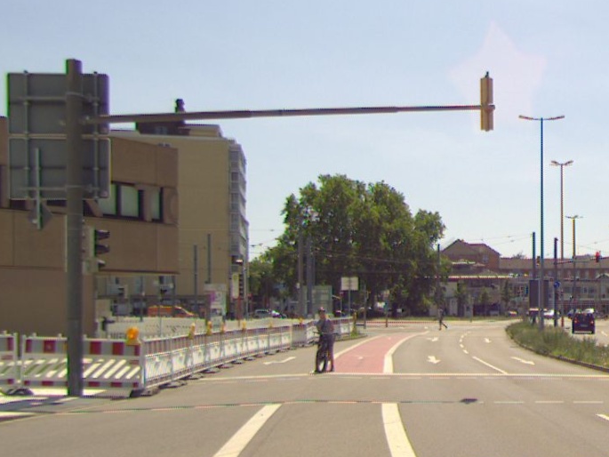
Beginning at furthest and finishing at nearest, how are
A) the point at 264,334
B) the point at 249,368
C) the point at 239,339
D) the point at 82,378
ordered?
1. the point at 264,334
2. the point at 239,339
3. the point at 249,368
4. the point at 82,378

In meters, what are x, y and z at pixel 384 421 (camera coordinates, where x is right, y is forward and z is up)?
(1.02, 11.32, -2.40)

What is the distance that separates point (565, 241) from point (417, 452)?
6318 cm

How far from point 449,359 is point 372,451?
16180 mm

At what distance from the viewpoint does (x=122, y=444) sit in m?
10.0

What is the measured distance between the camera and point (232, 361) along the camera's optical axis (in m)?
26.0

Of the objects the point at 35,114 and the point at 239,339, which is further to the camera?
the point at 239,339

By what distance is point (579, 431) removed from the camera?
398 inches

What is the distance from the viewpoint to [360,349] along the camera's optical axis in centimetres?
2982

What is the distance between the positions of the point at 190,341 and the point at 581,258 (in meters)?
51.9

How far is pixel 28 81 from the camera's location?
19.2 m

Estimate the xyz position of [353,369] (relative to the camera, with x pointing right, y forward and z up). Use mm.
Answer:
(1153, 20887, -3200)

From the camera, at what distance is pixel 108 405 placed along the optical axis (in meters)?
14.6

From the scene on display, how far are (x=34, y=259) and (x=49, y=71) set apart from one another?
14.6 meters

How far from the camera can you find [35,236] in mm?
32617

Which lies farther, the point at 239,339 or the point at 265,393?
the point at 239,339

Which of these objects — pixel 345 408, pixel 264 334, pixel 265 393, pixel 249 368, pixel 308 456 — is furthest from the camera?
pixel 264 334

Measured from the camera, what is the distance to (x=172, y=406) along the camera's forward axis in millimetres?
13757

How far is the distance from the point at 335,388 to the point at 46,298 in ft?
62.9

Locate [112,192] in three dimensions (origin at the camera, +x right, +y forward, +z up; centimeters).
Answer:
(-674, 3534, 118)

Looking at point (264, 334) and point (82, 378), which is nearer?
point (82, 378)

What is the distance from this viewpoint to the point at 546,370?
2068 cm

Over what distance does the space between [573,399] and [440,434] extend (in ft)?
15.1
